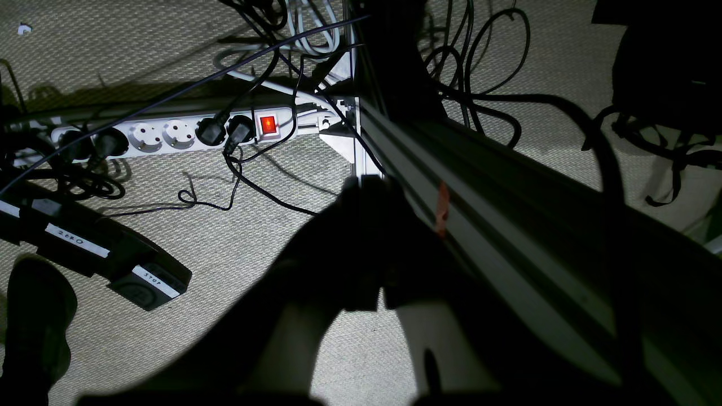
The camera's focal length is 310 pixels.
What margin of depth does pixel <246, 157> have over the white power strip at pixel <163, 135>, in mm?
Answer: 92
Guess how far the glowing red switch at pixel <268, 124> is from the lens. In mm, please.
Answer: 599
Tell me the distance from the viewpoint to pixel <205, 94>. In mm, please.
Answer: 588
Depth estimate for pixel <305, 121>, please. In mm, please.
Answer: 614
